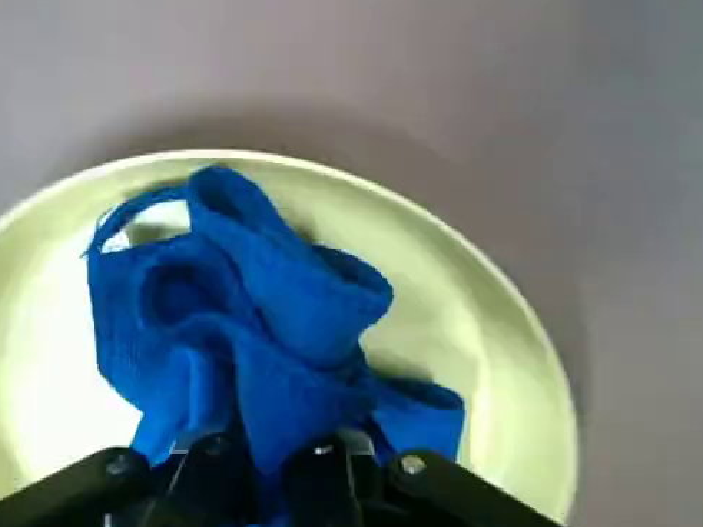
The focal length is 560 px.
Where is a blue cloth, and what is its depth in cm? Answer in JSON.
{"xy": [231, 321], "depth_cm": 12.5}
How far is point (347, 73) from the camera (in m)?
0.139
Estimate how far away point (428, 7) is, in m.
0.133
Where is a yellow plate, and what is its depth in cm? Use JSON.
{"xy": [15, 403], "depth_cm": 17.0}
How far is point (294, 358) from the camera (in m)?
0.122
